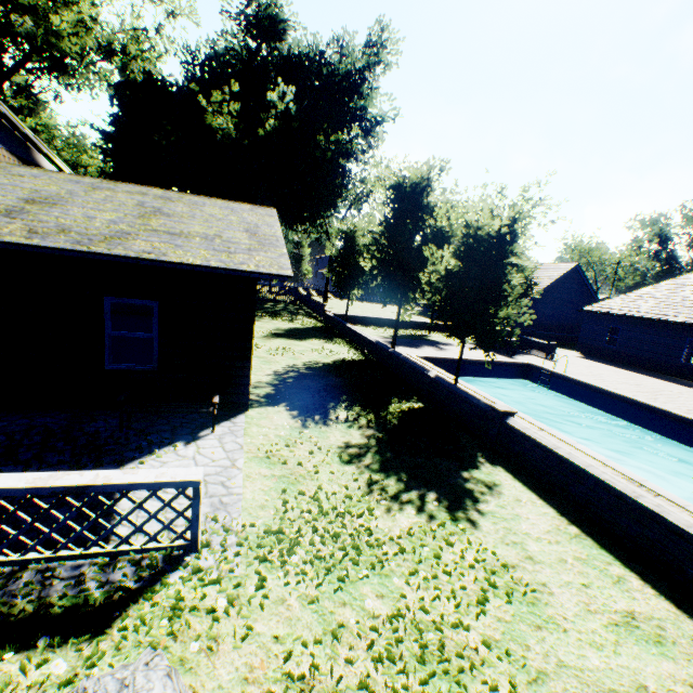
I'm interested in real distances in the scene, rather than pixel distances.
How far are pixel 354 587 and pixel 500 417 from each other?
5.56 m

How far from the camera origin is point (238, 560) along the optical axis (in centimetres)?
429

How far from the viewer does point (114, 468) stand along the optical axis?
5793 mm

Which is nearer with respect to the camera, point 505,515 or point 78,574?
point 78,574

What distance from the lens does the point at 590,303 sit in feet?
120

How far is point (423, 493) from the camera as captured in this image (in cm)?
618

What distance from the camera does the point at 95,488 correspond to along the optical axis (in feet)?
12.2

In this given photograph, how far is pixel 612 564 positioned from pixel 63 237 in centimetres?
1018

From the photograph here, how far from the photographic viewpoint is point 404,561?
4.60 m

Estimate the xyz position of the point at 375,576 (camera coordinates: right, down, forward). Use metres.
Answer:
(0.36, 2.86, 4.30)

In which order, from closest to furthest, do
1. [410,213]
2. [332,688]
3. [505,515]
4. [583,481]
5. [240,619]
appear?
1. [332,688]
2. [240,619]
3. [505,515]
4. [583,481]
5. [410,213]

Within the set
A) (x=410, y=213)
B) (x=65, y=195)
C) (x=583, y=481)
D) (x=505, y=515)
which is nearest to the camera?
(x=505, y=515)

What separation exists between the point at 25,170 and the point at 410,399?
13.6 m

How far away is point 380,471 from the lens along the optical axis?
264 inches

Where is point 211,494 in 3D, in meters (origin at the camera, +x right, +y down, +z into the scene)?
(-2.12, 2.32, 5.45)

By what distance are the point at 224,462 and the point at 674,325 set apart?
28.1m

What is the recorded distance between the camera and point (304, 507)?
17.8 feet

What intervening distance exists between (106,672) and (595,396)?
19.4 m

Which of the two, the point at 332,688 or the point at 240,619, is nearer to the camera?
the point at 332,688

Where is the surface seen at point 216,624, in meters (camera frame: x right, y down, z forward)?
(-1.32, 2.81, 3.50)

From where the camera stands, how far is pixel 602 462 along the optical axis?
8227mm

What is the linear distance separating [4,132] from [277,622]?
20.3m

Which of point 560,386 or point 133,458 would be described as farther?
point 560,386
